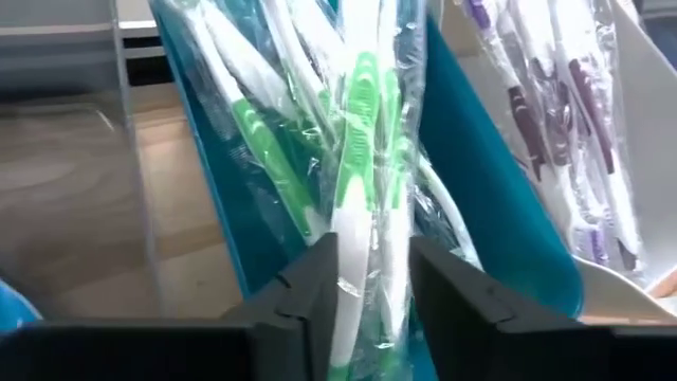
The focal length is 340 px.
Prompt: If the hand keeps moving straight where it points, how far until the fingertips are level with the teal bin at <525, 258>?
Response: About 3.5 cm.

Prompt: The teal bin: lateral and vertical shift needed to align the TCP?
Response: 7.1 cm right; 2.3 cm down.

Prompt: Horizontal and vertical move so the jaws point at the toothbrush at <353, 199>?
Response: 0.6 cm left; 1.2 cm up.

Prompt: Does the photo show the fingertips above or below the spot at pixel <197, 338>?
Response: Above.

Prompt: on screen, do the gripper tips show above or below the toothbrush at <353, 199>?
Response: Below.

